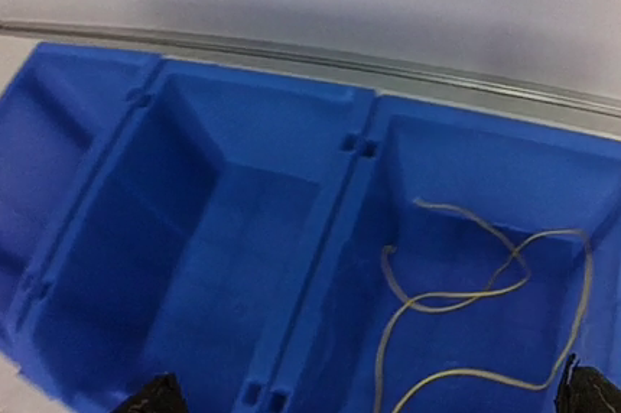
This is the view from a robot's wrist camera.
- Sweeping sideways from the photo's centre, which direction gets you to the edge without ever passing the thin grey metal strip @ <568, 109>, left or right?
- left
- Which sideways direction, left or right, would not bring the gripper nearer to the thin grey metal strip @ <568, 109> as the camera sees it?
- left
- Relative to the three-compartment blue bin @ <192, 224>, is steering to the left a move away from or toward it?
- toward
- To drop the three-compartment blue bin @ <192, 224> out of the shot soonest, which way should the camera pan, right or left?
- right
